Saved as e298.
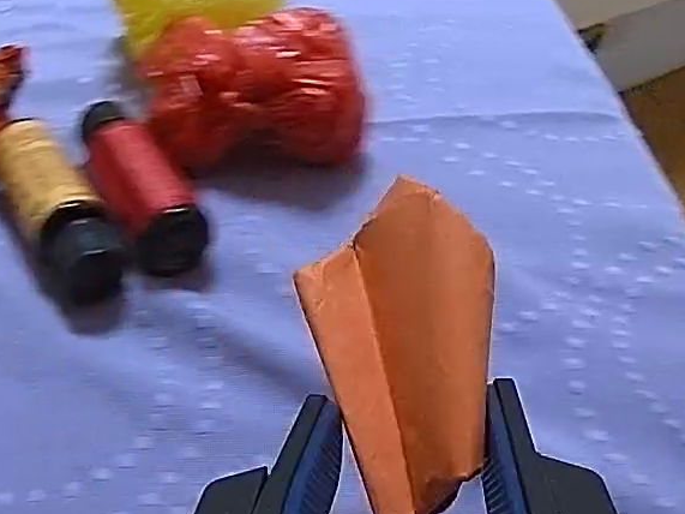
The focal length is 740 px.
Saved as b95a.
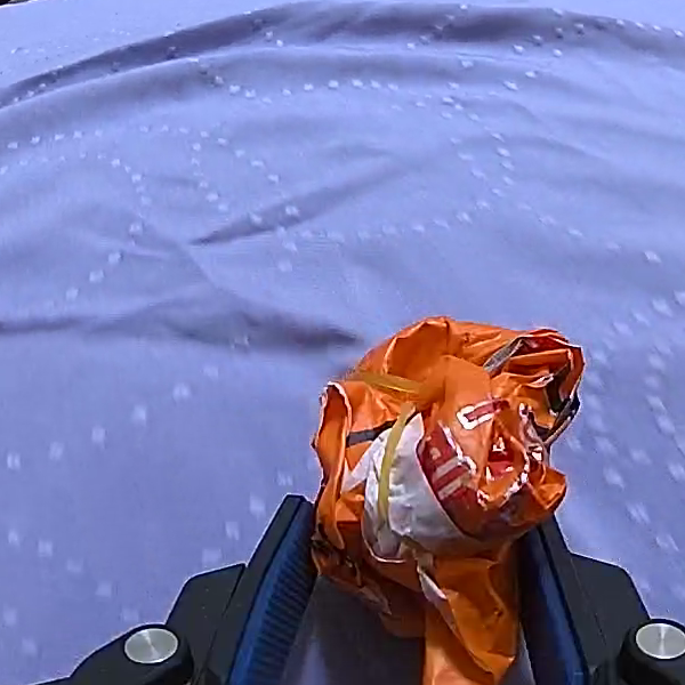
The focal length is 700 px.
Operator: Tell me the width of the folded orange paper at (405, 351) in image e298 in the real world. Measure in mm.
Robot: 29 mm
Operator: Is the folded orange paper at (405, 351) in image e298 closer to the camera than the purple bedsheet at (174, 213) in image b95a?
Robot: yes
